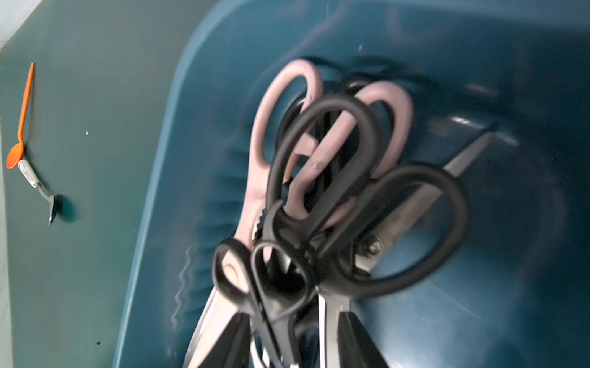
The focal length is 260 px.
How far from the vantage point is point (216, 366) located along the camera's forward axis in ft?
0.24

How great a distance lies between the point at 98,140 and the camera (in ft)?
0.97

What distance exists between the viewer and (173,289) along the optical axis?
15.4 cm

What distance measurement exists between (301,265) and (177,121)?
0.08 m

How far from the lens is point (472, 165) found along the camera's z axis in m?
0.11

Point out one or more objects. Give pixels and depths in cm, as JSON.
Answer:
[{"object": "dark blue storage box", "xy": [158, 199], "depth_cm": 12.5}]

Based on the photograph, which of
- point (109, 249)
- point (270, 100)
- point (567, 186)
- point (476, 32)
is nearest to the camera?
point (476, 32)

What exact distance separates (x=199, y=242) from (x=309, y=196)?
8.2 centimetres

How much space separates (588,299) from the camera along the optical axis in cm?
8.4

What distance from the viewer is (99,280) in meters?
0.29

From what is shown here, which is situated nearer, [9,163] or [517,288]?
[517,288]

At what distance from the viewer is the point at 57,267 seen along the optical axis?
36.0 cm

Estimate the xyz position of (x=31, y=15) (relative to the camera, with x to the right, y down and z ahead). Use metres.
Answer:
(-0.449, -0.268, 0.418)

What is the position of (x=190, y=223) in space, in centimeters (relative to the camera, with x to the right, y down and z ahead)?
(-6.0, 2.1, 14.5)

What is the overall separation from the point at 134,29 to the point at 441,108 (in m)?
0.29

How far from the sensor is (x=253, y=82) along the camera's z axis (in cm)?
13.1

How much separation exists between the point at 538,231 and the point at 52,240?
0.53 metres

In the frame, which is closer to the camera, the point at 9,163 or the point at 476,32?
the point at 476,32
